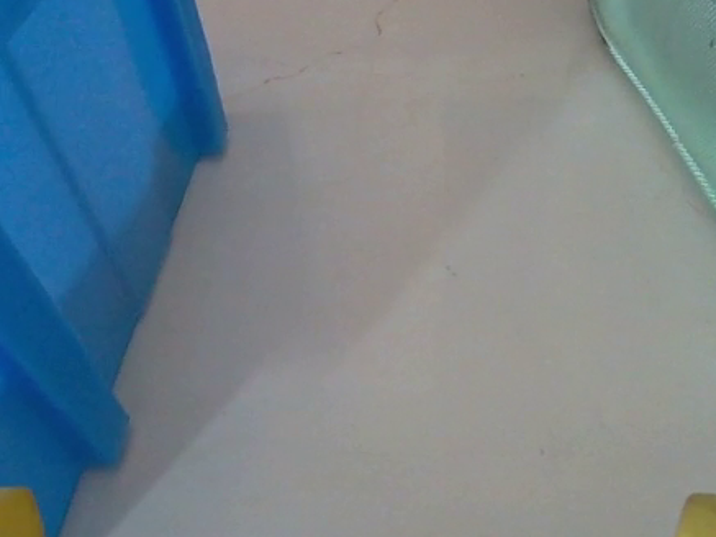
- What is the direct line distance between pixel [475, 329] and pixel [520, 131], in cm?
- My estimate is 10.1 cm.
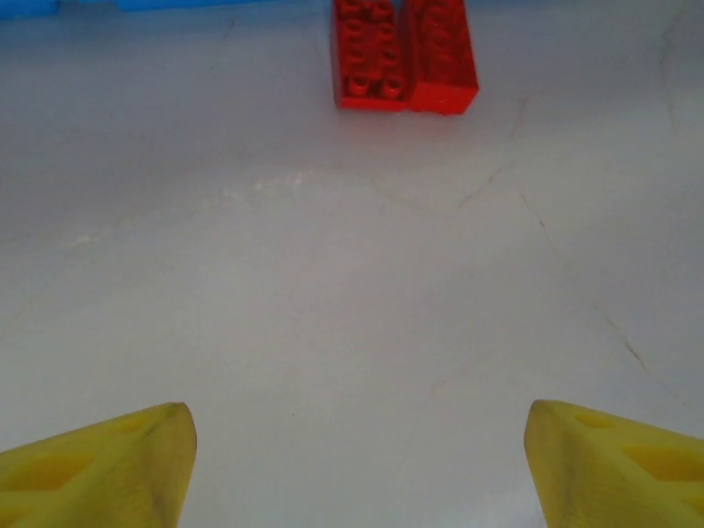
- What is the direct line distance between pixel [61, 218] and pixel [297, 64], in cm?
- My estimate is 13.2 cm.
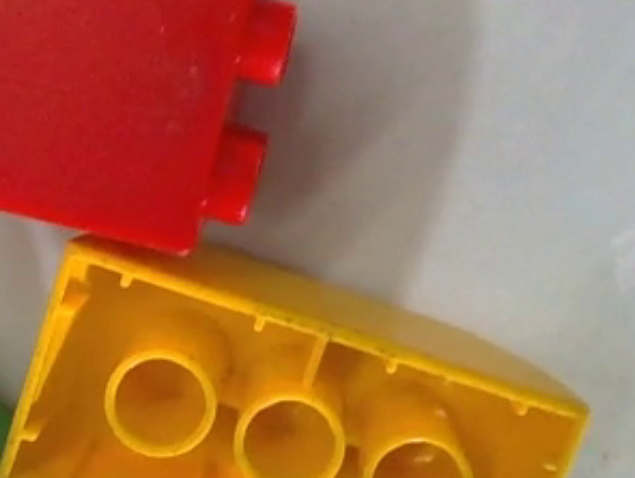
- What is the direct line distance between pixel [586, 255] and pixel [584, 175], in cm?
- My estimate is 1.1 cm.
